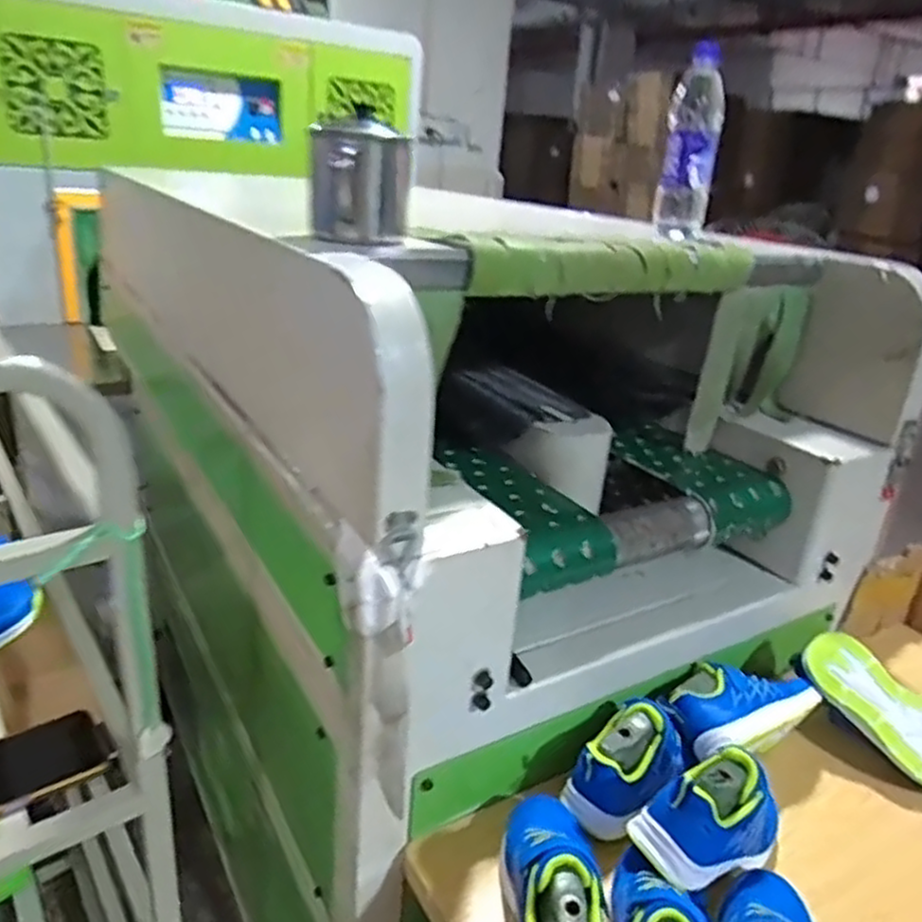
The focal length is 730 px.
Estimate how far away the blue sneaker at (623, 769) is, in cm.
69.9
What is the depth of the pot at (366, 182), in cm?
62.7
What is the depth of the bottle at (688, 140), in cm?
95.9
